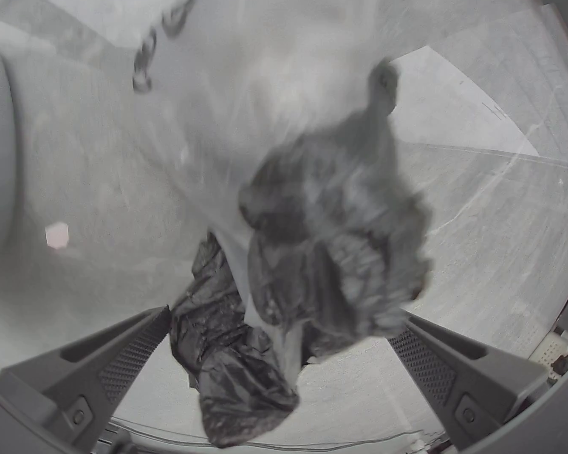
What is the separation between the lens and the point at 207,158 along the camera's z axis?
0.049m

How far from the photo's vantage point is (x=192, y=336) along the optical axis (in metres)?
0.091

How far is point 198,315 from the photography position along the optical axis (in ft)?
0.292

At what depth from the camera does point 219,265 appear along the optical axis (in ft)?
0.302

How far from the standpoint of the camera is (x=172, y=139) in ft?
0.179
